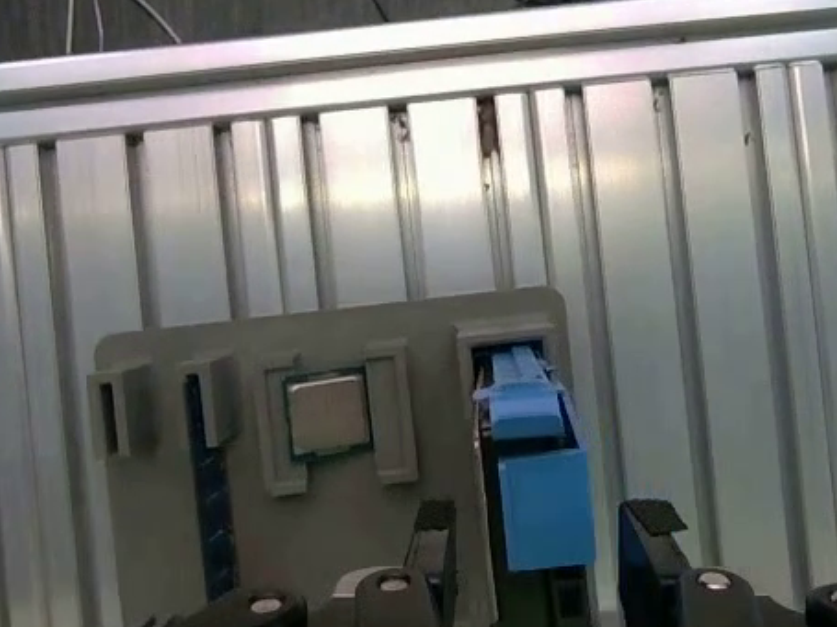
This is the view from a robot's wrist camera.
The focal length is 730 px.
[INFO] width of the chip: 3.3 centimeters
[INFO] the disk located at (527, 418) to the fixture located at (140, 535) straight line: 23.7 centimeters
